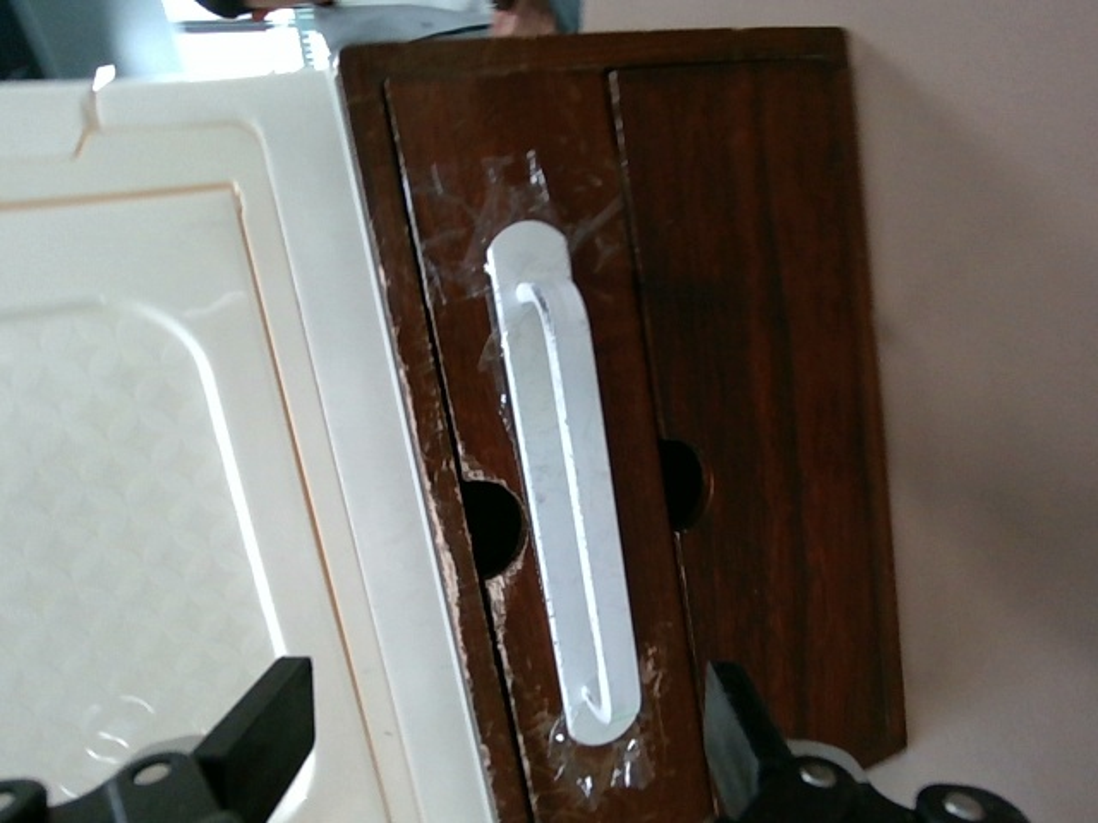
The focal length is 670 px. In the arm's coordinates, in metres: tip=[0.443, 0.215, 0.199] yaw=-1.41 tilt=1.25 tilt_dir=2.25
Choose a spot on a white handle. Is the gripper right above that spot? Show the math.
White handle: at (539, 304)
Going straight down, the gripper lands at: (1088, 435)
Gap right in the image ~ -0.095 m
Gap up in the image ~ 0.035 m
Image right, in the arm's axes = (cos(yaw), sin(yaw)) = (cos(-1.41), sin(-1.41)) = (0.160, -0.987)
Image up, in the arm's axes = (-sin(yaw), cos(yaw)) = (0.987, 0.160)
Move = gap right * image right + gap up * image up = -0.095 * (0.160, -0.987) + 0.035 * (0.987, 0.160) = (0.019, 0.099) m
New position = tip + move = (0.443, 0.215) + (0.019, 0.099) = (0.462, 0.314) m
Length of the move = sqrt(0.019**2 + 0.099**2) = 0.101 m
Lined up (within 0.02 m)? 0.101 >= 0.02, so no
